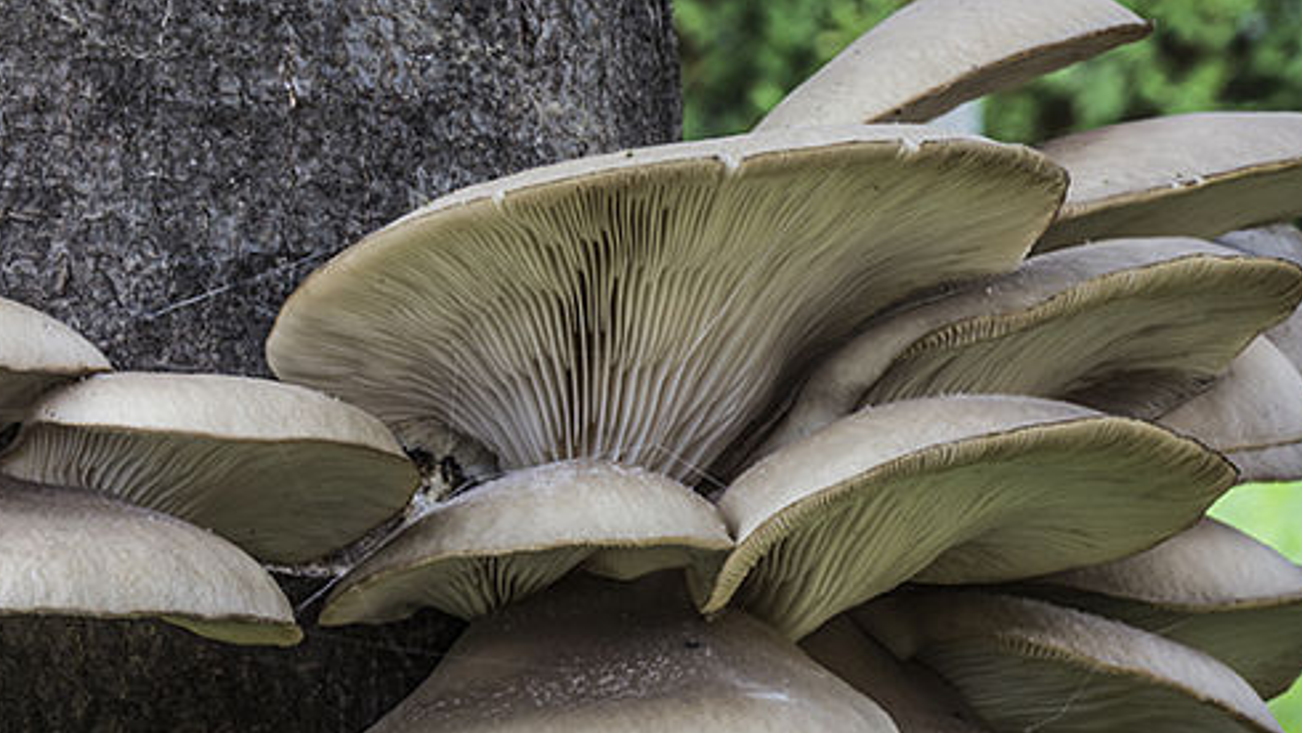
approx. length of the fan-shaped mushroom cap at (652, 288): 15.5 centimeters
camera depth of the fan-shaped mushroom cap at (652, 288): 50.8 centimeters
